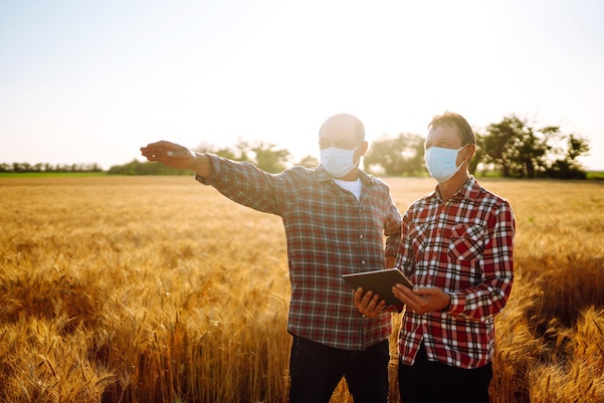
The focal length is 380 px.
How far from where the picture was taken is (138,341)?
2536 mm

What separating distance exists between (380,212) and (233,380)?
1.66 metres

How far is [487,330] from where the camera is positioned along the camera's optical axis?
5.91 feet

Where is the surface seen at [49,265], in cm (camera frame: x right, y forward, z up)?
(-260, 393, -66)

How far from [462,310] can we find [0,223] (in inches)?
449

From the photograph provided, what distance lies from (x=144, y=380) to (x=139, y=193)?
3091cm

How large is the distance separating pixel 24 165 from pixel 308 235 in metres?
73.6

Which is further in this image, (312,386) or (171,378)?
(171,378)

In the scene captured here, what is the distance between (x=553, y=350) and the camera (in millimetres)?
3632

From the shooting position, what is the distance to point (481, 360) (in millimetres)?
1755

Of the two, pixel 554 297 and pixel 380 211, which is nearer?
pixel 380 211

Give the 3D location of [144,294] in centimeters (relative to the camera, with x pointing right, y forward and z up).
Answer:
(-133, 321, -79)

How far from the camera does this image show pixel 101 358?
8.67 feet

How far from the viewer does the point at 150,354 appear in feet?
8.30

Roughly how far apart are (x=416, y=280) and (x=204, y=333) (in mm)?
1544

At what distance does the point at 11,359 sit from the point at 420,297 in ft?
7.29

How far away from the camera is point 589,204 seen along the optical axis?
15150 millimetres

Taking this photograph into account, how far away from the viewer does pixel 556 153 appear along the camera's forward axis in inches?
2104

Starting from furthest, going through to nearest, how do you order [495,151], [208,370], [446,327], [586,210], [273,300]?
[495,151]
[586,210]
[273,300]
[208,370]
[446,327]

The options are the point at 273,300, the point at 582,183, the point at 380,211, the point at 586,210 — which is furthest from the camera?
the point at 582,183

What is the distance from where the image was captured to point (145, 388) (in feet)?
8.22

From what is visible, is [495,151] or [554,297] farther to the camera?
[495,151]

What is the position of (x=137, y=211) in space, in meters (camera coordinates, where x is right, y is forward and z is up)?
(-6.67, 15.41, -0.41)
